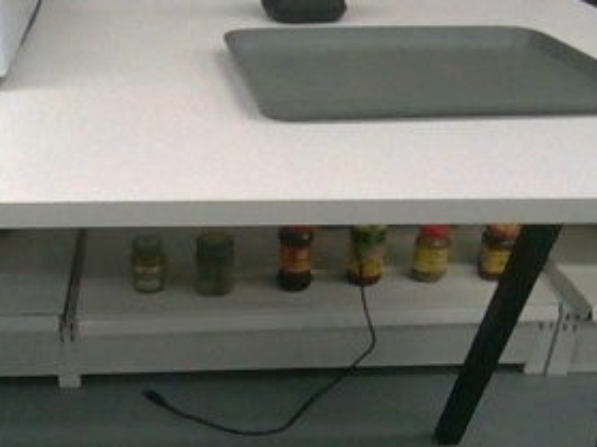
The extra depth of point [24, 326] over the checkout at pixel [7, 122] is 2.7ft.
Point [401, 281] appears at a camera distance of 5.7ft.
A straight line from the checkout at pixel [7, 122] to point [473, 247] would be 4.3ft long.
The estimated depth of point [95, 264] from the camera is 5.7ft.
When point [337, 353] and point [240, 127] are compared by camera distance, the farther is point [337, 353].
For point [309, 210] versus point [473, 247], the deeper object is point [473, 247].
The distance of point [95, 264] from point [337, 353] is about 1.7ft.
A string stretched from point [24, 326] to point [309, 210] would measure 3.5ft.
